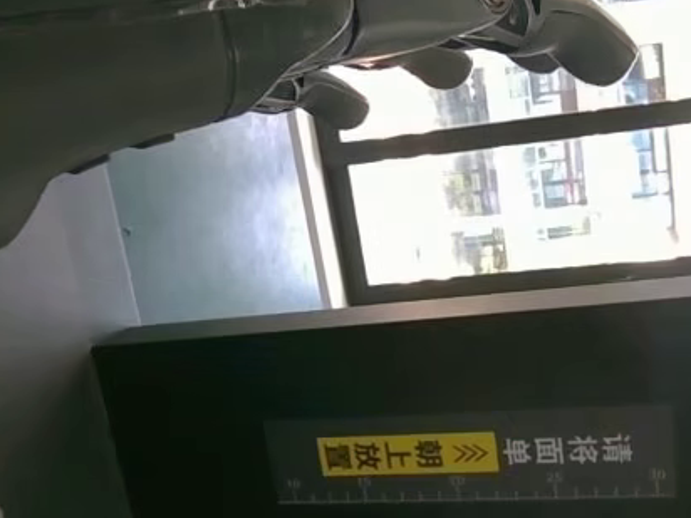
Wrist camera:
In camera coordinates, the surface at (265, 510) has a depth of 15.8 in.
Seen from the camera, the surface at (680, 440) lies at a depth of 12.7 in.
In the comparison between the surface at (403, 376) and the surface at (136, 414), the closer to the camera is the surface at (403, 376).
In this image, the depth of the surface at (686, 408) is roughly 12.6 in.
